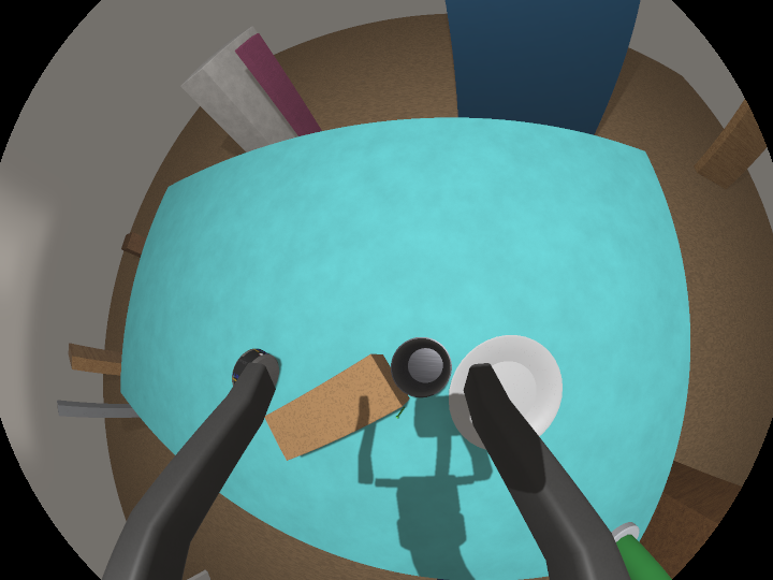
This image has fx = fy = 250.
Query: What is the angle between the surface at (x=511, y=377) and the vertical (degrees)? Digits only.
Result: 90
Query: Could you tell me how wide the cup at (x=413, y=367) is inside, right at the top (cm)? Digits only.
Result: 7.0
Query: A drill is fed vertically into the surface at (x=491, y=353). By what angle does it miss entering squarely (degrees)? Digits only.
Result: 24
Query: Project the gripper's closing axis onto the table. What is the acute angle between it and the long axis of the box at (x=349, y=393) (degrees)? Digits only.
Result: 31
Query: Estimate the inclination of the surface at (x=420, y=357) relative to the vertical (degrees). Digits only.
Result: 89
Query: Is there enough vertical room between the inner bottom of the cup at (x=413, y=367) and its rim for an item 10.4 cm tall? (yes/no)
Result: No
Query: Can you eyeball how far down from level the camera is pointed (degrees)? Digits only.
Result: 70
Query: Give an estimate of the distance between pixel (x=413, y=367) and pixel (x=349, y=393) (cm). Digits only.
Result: 9.8
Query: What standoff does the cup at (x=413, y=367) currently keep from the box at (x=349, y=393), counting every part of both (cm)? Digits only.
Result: 0.7
